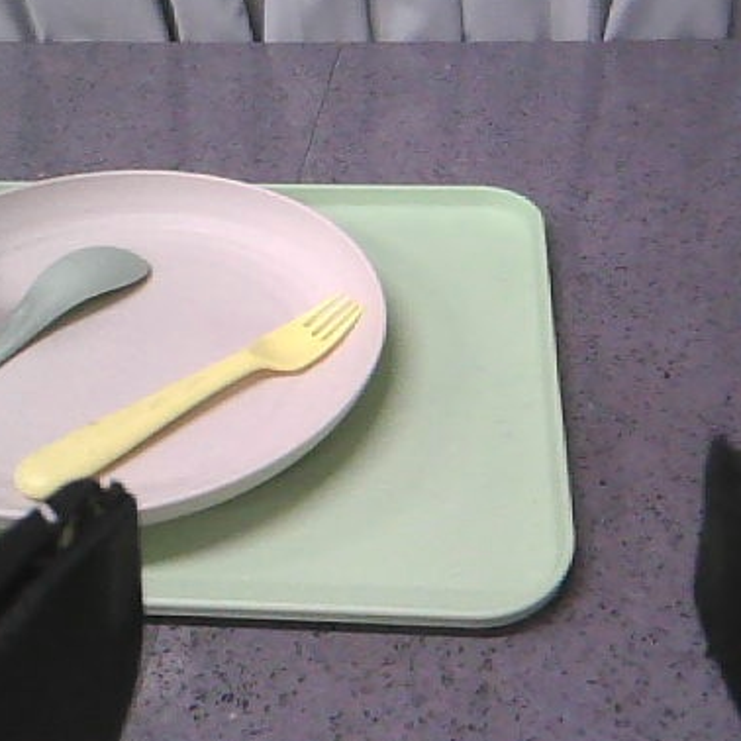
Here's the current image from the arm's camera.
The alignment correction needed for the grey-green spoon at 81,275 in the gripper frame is 15 centimetres left and 9 centimetres down.
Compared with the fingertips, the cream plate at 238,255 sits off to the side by 8 centimetres left.
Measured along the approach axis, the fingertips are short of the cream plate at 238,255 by 36 centimetres.
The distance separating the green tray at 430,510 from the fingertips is 25 centimetres.
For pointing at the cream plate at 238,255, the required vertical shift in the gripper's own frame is down.
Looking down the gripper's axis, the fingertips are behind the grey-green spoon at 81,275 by 33 centimetres.
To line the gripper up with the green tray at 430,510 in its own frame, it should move 1 centimetre right and 14 centimetres down.
